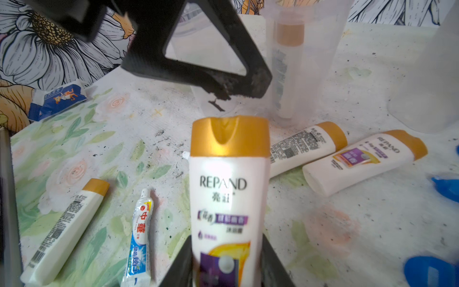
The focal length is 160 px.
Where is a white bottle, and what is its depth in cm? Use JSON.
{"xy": [46, 262], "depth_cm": 18.6}
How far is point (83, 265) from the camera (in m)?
0.193
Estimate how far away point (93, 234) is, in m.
0.211
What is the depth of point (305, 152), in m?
0.188
